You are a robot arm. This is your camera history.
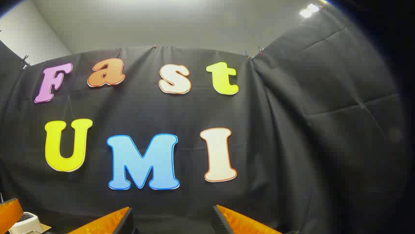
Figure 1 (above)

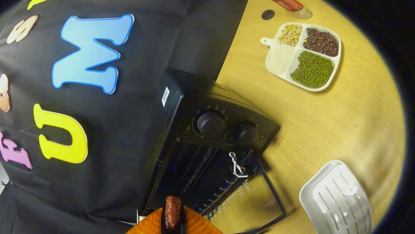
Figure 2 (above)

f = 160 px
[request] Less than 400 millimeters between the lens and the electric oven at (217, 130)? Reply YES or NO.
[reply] YES
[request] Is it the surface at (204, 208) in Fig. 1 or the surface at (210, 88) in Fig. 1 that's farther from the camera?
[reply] The surface at (210, 88) in Fig. 1
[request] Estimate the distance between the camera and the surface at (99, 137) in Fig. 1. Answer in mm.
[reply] 605 millimeters
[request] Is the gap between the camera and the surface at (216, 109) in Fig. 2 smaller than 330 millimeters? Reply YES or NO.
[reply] YES
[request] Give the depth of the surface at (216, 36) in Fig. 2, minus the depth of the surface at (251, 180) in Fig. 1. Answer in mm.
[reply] -294 millimeters
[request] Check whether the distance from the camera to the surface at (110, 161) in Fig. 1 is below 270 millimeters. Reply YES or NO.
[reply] NO
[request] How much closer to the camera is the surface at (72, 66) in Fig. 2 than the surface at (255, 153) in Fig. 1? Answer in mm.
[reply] 434 millimeters
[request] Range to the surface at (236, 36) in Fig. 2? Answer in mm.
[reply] 423 millimeters
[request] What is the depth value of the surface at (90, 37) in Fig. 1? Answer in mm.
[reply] 1332 millimeters
